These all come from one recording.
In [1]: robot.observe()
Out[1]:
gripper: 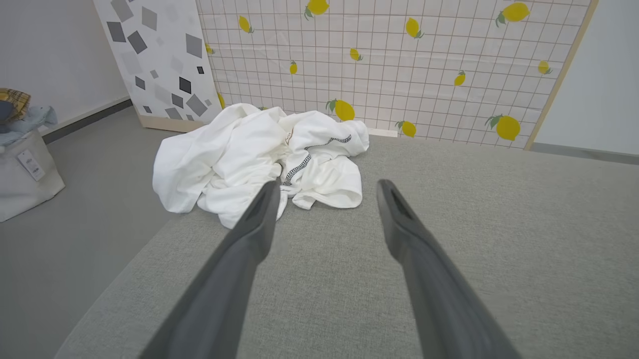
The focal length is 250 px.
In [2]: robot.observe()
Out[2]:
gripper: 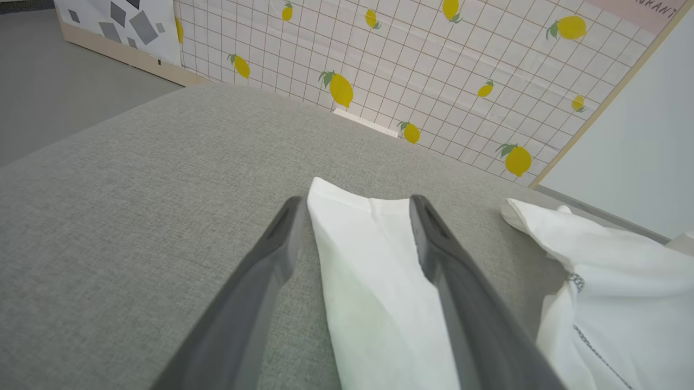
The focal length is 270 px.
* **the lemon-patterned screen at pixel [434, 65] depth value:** 71.3 centimeters
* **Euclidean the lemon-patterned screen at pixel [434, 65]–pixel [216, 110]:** 62.5 centimeters
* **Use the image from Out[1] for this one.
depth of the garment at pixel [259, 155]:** 31.4 centimeters
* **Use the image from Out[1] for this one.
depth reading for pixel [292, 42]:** 87.2 centimeters
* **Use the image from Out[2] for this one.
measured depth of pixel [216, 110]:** 28.1 centimeters
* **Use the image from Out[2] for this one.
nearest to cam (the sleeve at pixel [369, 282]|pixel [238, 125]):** The sleeve at pixel [369, 282]
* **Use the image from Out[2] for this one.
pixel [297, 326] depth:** 13.5 centimeters
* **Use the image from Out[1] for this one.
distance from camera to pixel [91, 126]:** 146.4 centimeters
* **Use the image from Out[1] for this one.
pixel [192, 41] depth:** 95.4 centimeters
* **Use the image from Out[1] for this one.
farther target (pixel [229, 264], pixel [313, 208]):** Pixel [313, 208]
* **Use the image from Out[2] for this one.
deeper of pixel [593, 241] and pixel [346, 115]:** Pixel [346, 115]
